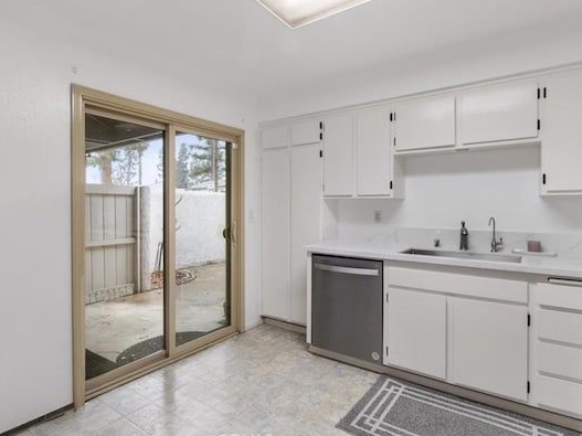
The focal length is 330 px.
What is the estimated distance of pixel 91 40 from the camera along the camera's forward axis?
225cm

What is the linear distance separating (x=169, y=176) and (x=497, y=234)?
280cm

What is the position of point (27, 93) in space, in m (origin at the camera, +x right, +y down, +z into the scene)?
(-1.58, -0.75, 2.01)

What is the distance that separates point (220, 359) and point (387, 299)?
5.05 feet

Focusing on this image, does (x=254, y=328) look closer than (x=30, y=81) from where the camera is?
No

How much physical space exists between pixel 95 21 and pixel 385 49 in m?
2.00

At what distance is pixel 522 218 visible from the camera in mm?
2634

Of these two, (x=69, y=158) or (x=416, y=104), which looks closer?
(x=69, y=158)

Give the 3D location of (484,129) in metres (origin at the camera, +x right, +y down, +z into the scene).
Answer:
(1.45, -0.66, 2.48)

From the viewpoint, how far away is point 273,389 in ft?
8.11

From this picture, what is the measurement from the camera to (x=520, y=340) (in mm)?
2122

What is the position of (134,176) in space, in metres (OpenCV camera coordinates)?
(-1.29, -0.34, 2.75)

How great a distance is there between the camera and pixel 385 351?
8.68 ft

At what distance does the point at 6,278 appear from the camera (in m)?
1.95

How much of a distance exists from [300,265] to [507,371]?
1.92 m

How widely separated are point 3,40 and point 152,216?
1.47 metres

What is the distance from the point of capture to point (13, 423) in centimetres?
198

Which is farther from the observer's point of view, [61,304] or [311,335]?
[311,335]

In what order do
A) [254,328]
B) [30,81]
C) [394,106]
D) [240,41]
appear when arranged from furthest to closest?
[254,328] → [394,106] → [240,41] → [30,81]

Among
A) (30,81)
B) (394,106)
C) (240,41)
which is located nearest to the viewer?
(30,81)

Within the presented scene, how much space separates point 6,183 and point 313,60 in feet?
7.42

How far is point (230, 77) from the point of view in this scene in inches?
120

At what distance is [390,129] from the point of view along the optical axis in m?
2.91
